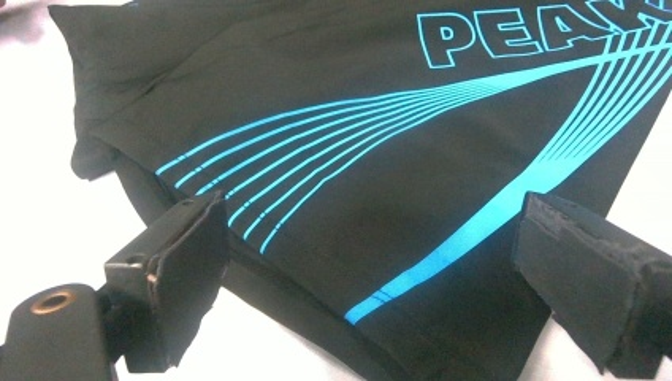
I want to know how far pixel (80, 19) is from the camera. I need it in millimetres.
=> Depth: 281 millimetres.
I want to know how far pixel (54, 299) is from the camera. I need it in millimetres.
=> Depth: 60 millimetres.
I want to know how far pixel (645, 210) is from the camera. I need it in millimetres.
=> Depth: 125 millimetres.
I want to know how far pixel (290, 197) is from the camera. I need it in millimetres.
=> Depth: 151 millimetres.
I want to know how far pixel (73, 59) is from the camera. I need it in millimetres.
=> Depth: 261 millimetres.
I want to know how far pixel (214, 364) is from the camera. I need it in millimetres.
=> Depth: 115 millimetres.
